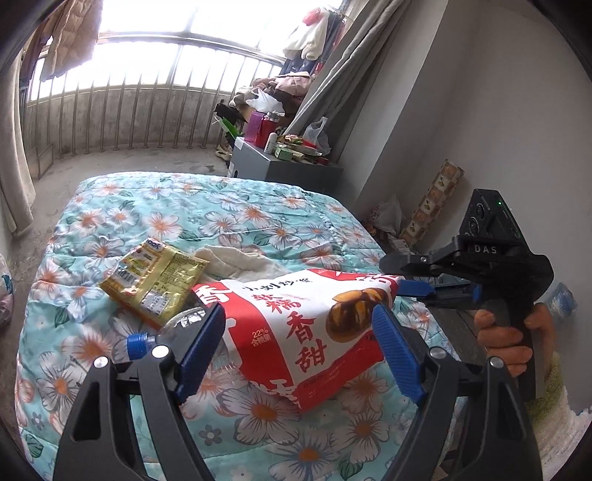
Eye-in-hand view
Identify the one closer to the camera: point (384, 259) or point (294, 56).
=> That's point (384, 259).
please estimate depth for point (169, 165)
(in feet)
=> About 4.9 ft.
Determine the distance from point (351, 149) to point (384, 259). (in feet)
=> 4.5 ft or so.
Less than 0.29 ft between the lens and point (358, 399)? True or false?
=> False.
For the log: distance between point (358, 399) and point (267, 93) (feet)?
=> 5.5 ft
What's the depth to point (351, 149) (feet)?
=> Somewhere near 4.5 ft.
Checking: how far is point (404, 154) from my camera right now (feet)?
=> Approximately 4.4 ft.
